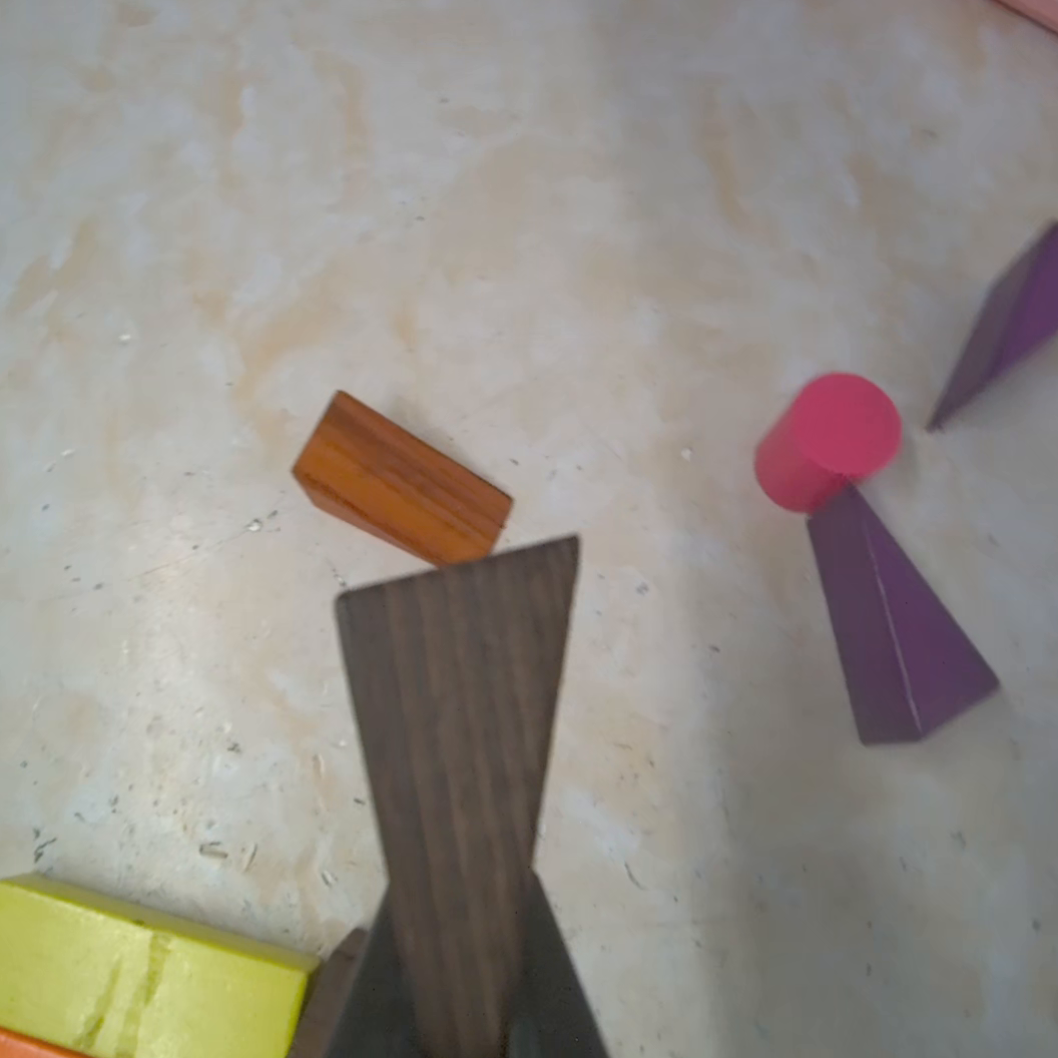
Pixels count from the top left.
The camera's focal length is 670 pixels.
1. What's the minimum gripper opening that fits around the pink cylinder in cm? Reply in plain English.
Best guess: 3cm.
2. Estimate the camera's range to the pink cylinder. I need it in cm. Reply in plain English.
Roughly 19cm from the viewpoint.
